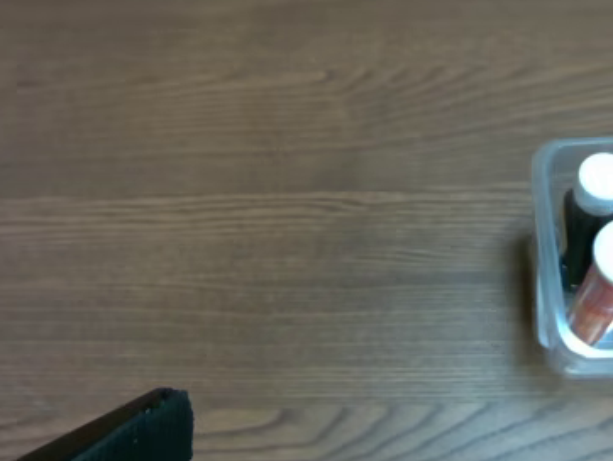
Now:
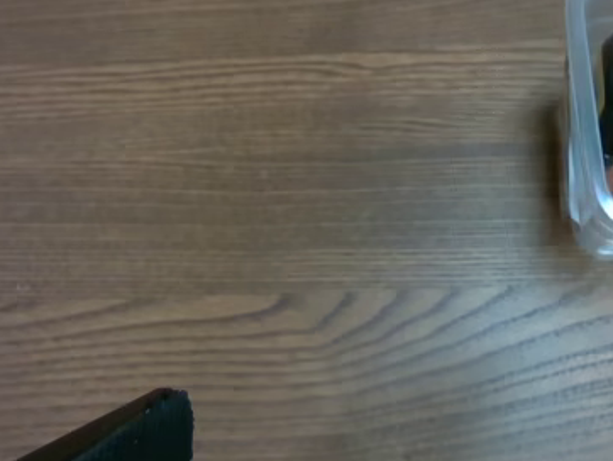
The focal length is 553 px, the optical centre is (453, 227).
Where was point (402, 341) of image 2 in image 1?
[391, 454]
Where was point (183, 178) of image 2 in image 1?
[198, 301]
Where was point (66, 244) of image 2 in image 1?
[86, 361]
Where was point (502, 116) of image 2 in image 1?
[482, 248]
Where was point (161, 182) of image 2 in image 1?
[178, 304]
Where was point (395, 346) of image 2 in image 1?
[384, 459]
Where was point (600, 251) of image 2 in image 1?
[568, 370]
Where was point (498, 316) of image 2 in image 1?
[479, 430]
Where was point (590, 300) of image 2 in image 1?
[561, 416]
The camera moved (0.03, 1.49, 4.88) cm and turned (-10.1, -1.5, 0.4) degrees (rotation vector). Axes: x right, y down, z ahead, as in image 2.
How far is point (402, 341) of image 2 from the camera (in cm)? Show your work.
Same point in image 1: (391, 454)
Lens distortion: small
With the camera's turn undone = (391, 454) rotated by (10.1, 1.5, -0.4) degrees = (410, 347)
Shift in x = 410 - 402 = 8 px, too small to triangulate
Depth ≈ 31.3 cm
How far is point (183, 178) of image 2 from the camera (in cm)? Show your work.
Same point in image 1: (198, 301)
Lens distortion: small
With the camera's turn undone = (198, 301) rotated by (10.1, 1.5, -0.4) degrees = (218, 204)
Shift in x = 218 - 183 = 35 px
Pixels from centre = 218 - 453 = -235 px
Depth = (focal length × move right - pixels from centre × move ahead) / shift = (553 × 0.03 - (-235) × 4.88) / 35 = (16.59 - (-1146.8)) / 35 = 1163.39 / 35 = 33.2 cm
